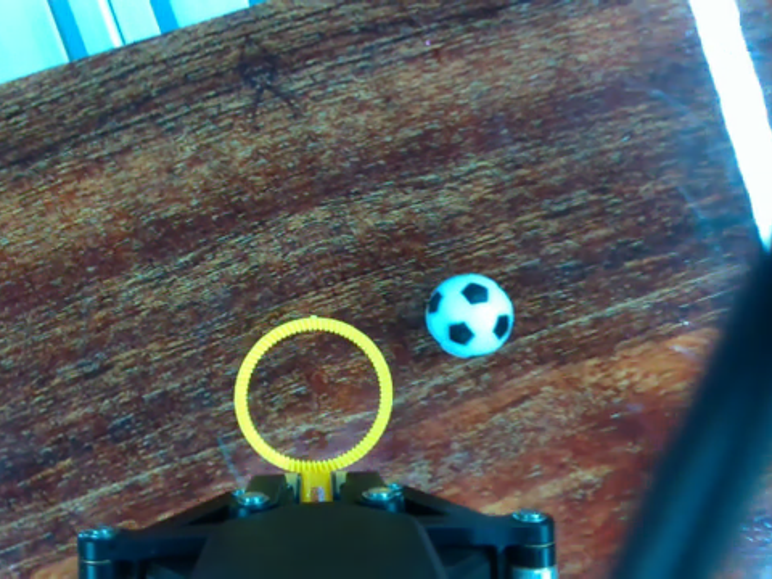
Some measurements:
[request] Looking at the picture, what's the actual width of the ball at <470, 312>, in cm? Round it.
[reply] 4
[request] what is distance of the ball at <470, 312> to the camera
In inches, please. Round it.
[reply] 12
